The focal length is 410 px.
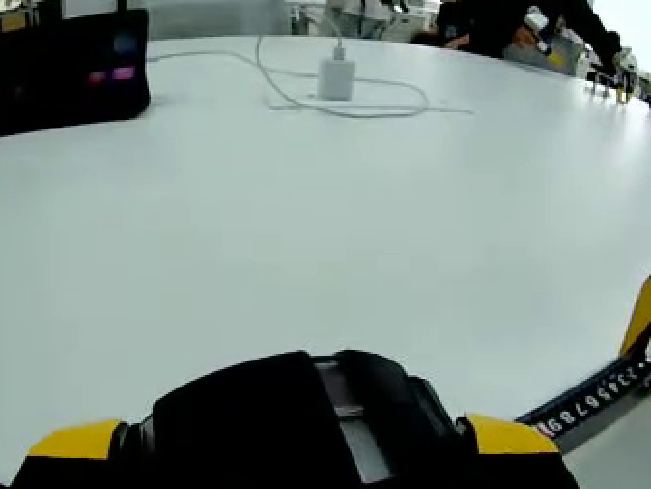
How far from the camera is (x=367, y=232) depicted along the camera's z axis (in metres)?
0.277

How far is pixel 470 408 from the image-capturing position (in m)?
0.171

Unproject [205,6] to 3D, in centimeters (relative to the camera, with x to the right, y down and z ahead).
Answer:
(-32.9, -66.6, 97.6)

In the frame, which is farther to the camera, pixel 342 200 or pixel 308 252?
pixel 342 200

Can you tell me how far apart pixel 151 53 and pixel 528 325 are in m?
0.855

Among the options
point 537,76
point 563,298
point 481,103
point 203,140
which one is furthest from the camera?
point 537,76

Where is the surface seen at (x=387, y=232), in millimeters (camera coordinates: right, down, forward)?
(42, -8, 280)

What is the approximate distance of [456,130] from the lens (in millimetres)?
486

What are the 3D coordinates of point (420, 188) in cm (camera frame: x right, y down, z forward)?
(8.0, -4.7, 34.0)

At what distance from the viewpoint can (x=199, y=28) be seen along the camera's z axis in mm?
991

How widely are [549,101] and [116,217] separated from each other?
87.3 cm

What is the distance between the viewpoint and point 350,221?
11.24 inches

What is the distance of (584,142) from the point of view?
55.8 centimetres

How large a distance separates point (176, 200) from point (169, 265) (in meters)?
0.076

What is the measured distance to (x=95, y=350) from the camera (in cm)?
17.0

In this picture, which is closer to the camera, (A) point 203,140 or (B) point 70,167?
(B) point 70,167

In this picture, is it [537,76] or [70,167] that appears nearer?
[70,167]

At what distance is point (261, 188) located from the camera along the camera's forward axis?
31.1cm

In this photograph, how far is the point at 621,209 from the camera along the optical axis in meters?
0.367

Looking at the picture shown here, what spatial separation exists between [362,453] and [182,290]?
0.164 m

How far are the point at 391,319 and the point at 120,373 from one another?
138 millimetres

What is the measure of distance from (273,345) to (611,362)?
18.4cm

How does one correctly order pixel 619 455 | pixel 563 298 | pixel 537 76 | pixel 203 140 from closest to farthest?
pixel 619 455
pixel 563 298
pixel 203 140
pixel 537 76
